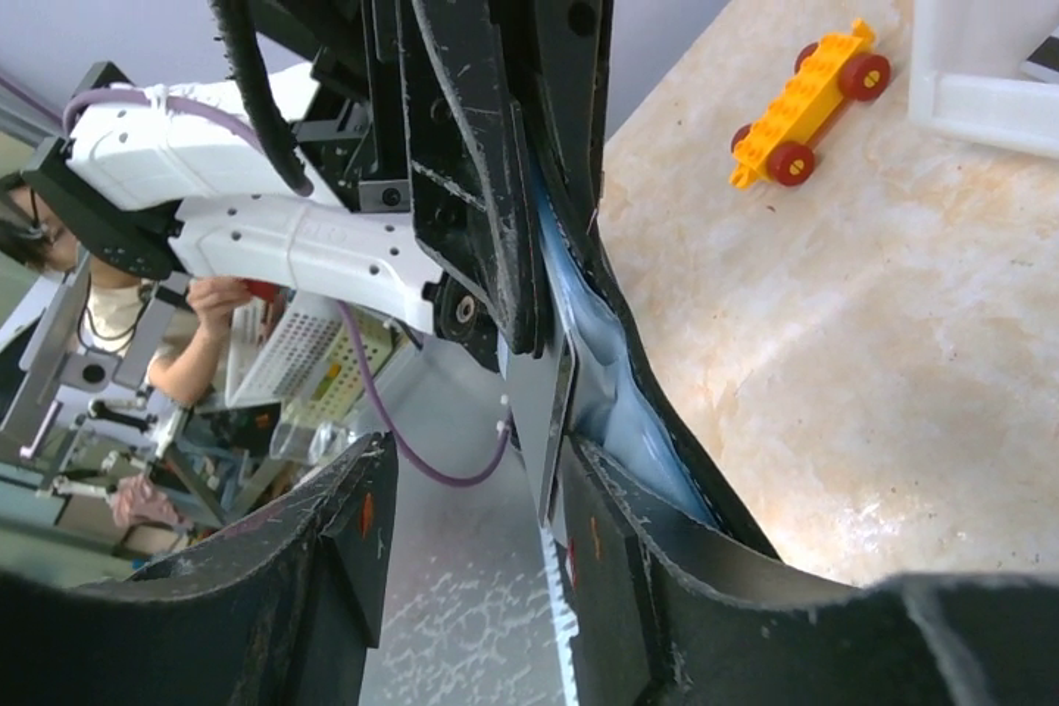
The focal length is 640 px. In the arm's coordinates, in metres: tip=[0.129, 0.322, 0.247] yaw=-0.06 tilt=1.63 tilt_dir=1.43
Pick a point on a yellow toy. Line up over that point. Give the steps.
Yellow toy: pixel (840, 69)
Going straight down, the gripper lands at: (943, 667)
Offset right in the picture ≈ 0.116 m (measured in the arm's xy plane; from this camera angle, the point appears left of the landing spot)
Offset up in the picture ≈ 0.313 m
Picture right, in the arm's axes = (cos(yaw), sin(yaw)) = (cos(-0.06), sin(-0.06)) = (0.998, -0.060)
Picture up, in the arm's axes = (-sin(yaw), cos(yaw)) = (0.060, 0.998)
Move = offset right × picture right + offset up × picture up = 0.116 × (0.998, -0.060) + 0.313 × (0.060, 0.998) = (0.135, 0.305) m
New position = tip + move = (0.129, 0.322) + (0.135, 0.305) = (0.264, 0.627) m
Distance to move = √(0.135² + 0.305²) = 0.334 m
Lined up to begin with (within 0.02 m)? 0.334 ≥ 0.02, so no
